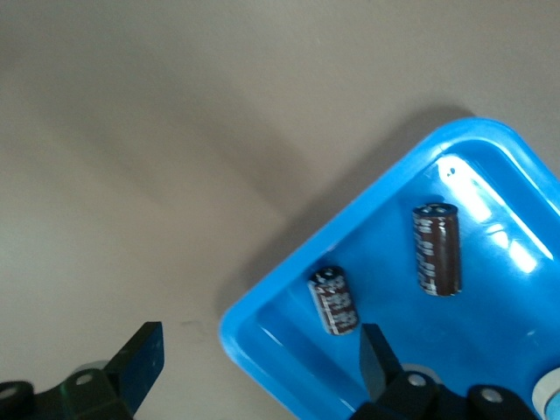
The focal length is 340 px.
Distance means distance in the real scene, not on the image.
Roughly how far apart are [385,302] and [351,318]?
3.9 centimetres

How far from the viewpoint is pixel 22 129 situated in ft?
0.929

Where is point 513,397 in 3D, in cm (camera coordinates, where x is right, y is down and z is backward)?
(6.5, 5.2, -9.5)

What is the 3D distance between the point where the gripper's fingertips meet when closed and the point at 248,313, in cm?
10.4

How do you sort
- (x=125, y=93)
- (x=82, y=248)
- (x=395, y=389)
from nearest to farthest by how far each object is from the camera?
(x=395, y=389) < (x=125, y=93) < (x=82, y=248)

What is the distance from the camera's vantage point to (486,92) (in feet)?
0.735

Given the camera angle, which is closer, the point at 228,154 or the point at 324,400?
the point at 228,154

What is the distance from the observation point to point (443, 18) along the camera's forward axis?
8.46 inches

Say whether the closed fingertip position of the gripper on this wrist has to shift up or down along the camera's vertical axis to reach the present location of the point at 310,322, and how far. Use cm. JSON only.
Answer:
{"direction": "down", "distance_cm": 3.3}

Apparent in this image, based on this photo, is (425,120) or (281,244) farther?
(281,244)

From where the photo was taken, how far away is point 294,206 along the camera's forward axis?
0.882 ft

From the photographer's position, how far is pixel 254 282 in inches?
11.63

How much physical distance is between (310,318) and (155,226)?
0.156 meters

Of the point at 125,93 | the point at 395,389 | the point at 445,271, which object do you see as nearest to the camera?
the point at 395,389

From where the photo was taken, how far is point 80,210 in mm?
299

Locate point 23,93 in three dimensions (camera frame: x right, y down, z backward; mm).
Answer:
(-211, -98, -273)

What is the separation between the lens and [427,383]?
0.336 feet

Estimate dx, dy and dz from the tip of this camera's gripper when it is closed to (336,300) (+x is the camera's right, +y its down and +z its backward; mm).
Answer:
(50, 2, -88)

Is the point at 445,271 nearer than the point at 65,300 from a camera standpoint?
Yes

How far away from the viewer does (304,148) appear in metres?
0.253

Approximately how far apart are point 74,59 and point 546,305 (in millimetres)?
409

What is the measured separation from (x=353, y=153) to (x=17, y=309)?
369 millimetres

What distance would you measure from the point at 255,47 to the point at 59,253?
0.258 metres

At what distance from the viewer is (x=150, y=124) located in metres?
0.266

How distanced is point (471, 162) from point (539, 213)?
5.4 centimetres

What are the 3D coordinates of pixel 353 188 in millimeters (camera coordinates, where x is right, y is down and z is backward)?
(54, -19, -257)

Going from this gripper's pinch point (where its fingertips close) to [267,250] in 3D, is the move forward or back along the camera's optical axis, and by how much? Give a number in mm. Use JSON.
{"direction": "forward", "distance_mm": 120}
